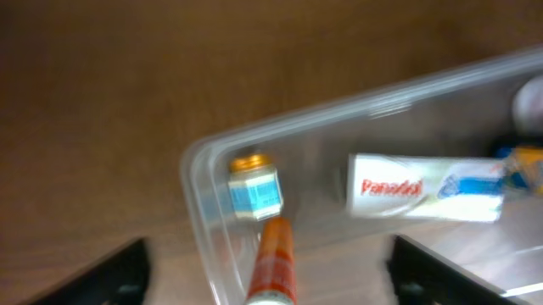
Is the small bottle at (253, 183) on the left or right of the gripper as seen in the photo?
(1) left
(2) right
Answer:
1
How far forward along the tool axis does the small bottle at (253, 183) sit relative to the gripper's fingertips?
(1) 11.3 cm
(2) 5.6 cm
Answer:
1
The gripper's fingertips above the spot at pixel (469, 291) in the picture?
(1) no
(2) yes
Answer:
2
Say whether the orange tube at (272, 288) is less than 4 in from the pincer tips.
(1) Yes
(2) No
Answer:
1
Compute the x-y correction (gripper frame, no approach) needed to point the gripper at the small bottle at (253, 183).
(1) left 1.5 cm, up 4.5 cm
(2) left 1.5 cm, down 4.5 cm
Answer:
2
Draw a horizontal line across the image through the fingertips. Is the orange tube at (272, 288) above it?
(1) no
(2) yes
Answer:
1
